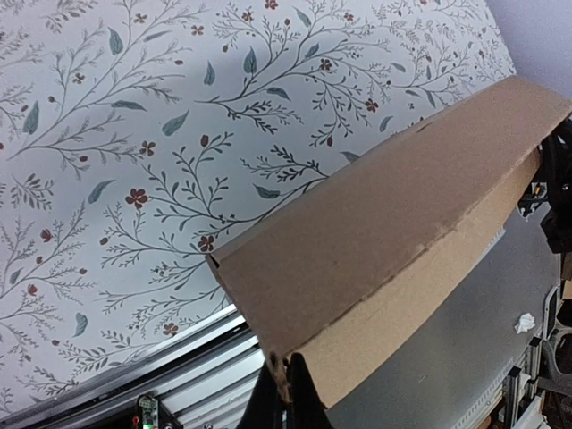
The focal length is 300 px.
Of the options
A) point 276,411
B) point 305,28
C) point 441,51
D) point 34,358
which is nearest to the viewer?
point 276,411

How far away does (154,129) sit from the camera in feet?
0.85

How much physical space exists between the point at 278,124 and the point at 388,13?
25.1 cm

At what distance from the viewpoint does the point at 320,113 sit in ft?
1.04

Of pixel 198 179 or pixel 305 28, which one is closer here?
pixel 198 179

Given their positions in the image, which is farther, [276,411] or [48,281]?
[48,281]

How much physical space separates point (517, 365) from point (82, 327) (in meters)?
0.88

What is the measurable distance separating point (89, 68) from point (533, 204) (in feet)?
2.54

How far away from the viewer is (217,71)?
277 millimetres

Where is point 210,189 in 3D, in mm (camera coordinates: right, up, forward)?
(-68, 20, 279)

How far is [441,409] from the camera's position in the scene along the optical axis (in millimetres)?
422

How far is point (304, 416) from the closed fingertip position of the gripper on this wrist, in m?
0.03

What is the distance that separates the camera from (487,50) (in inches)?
17.61

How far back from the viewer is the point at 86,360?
0.769 ft

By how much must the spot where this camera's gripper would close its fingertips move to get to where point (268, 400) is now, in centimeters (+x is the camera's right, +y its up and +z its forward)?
(-0.4, 0.3, -2.4)

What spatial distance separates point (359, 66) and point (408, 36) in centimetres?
12.1

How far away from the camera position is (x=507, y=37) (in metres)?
0.48

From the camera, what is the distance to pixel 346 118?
1.079ft

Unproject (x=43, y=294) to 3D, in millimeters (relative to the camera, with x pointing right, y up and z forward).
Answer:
(-228, -80, 221)

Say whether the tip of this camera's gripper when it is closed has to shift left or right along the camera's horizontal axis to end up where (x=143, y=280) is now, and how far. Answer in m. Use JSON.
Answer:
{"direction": "left", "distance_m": 0.130}

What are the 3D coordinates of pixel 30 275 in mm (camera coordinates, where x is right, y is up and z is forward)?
(-239, -62, 216)

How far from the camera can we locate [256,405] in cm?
6.7

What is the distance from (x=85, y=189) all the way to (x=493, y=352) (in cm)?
72.4

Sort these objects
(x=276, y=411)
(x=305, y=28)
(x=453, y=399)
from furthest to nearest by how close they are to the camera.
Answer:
(x=453, y=399) → (x=305, y=28) → (x=276, y=411)

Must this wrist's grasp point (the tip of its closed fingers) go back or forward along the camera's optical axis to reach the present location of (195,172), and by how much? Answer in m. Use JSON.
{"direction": "forward", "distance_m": 0.181}

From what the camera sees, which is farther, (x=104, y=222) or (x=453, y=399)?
(x=453, y=399)

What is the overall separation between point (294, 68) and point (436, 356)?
0.46 meters
